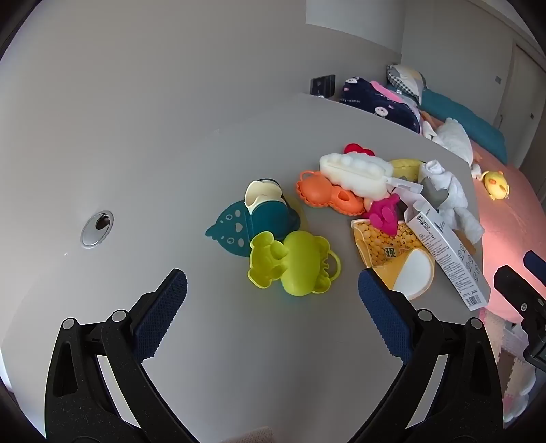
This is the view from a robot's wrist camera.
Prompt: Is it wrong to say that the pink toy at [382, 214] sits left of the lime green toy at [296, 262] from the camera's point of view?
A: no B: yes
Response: B

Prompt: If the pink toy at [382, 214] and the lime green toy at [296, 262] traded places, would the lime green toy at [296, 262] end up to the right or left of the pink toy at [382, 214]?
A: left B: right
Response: B

